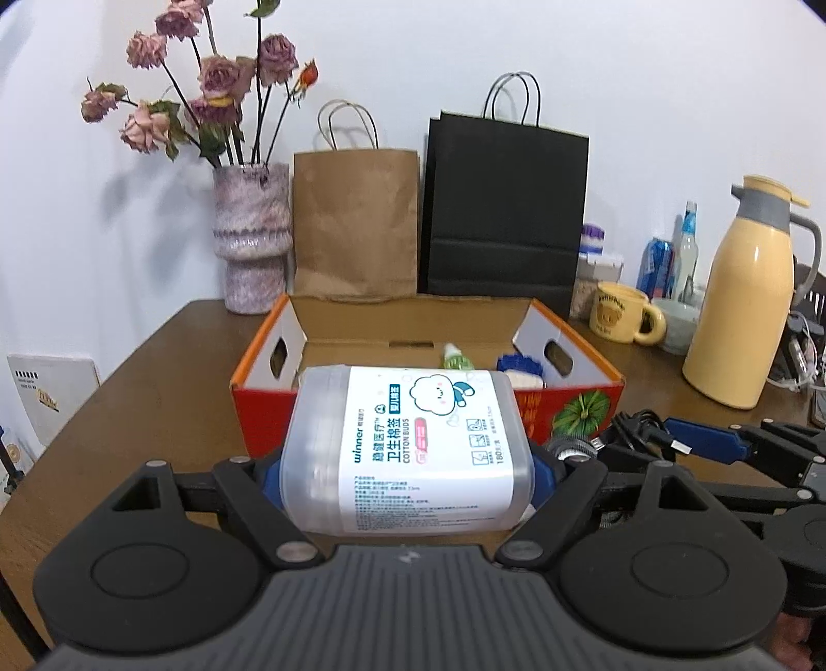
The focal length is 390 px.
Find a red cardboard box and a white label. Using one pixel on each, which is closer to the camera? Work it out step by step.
Red cardboard box: pixel (305, 332), depth: about 48.5 cm
White label: pixel (426, 452), depth: about 11.6 cm
Depths: 11.6 < 48.5
Closer: white label
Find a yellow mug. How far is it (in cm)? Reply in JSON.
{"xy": [618, 310], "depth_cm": 55.6}
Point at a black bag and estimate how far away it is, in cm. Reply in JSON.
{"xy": [503, 206], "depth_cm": 55.3}
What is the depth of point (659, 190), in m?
0.662
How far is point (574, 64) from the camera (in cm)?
54.3
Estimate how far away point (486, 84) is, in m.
0.559
